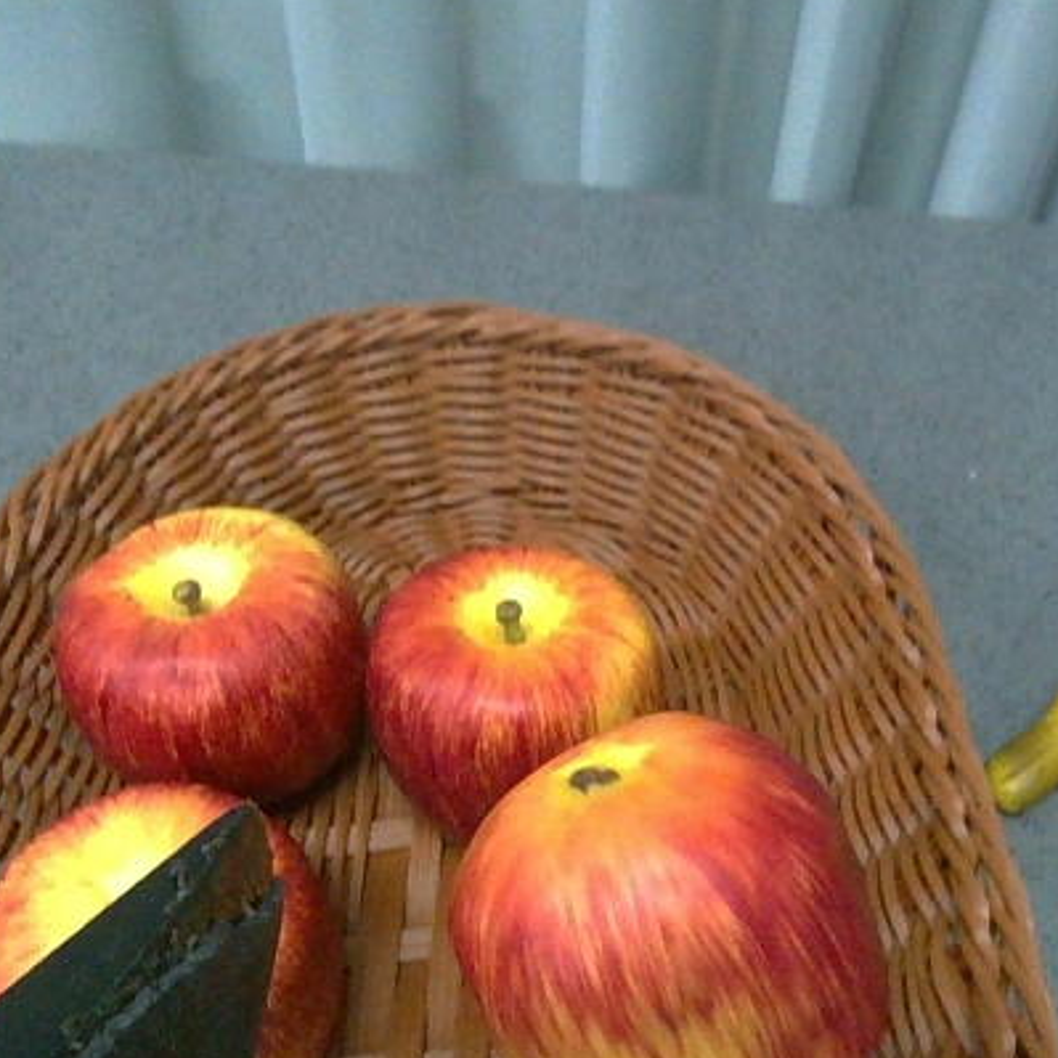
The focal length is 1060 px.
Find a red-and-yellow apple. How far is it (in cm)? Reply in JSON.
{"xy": [669, 947], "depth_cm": 15.1}
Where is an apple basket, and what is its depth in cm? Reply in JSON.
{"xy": [417, 430], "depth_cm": 34.2}
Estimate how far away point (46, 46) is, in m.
0.502
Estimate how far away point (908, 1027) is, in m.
0.215
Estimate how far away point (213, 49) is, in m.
0.532
